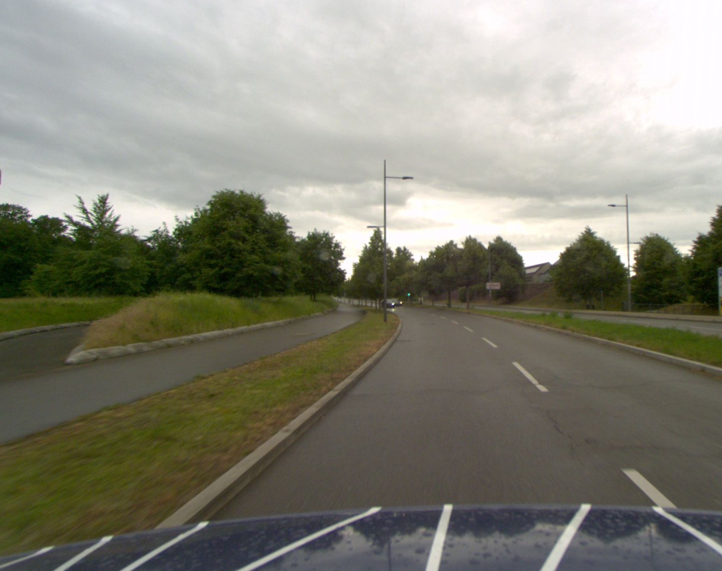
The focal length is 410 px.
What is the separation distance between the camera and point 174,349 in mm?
13406

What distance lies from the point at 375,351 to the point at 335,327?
386 inches

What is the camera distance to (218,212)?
1080 inches

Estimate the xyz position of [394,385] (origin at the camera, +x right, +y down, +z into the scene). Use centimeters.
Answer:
(72, 196, 790)

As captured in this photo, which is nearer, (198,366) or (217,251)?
(198,366)

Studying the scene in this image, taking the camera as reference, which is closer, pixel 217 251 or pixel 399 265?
pixel 217 251

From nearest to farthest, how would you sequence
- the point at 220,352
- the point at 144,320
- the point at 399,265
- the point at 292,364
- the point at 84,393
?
the point at 84,393 < the point at 292,364 < the point at 220,352 < the point at 144,320 < the point at 399,265

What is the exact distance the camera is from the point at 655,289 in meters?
38.6

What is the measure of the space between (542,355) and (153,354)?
10.6m

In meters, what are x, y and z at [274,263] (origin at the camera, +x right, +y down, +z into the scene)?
(-4.83, -1.28, 26.62)

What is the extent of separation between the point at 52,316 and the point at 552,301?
4934 centimetres

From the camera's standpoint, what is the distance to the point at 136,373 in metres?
9.67

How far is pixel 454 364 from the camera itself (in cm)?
985

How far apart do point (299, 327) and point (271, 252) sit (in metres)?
6.13

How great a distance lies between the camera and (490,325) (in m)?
20.8

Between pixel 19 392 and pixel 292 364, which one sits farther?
pixel 292 364

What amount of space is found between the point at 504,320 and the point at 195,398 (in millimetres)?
21356

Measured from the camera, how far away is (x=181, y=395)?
299 inches

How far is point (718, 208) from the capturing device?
28.2 meters

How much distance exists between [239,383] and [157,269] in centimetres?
4050

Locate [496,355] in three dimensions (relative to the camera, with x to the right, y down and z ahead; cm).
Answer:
(382, 195, 1075)

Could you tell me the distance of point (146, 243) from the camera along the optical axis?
1926 inches

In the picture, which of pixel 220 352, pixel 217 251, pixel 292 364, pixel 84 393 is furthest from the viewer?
pixel 217 251
